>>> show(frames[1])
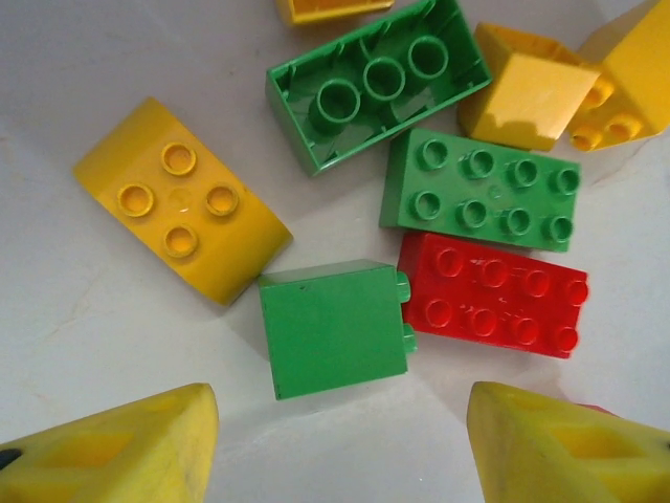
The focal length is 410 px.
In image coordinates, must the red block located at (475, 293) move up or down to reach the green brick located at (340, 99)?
up
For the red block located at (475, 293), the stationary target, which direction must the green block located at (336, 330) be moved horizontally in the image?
right
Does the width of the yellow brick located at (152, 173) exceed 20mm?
yep
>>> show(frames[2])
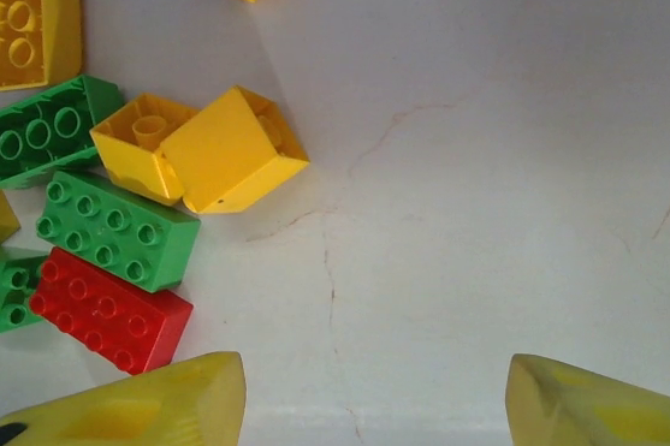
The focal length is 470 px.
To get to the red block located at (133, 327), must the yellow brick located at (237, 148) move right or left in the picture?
left
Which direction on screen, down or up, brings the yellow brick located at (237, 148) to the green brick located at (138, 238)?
down
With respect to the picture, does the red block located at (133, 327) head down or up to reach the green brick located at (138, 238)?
up
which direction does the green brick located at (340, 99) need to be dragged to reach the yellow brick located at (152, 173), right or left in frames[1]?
left
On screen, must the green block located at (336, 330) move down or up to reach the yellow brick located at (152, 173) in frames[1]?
up
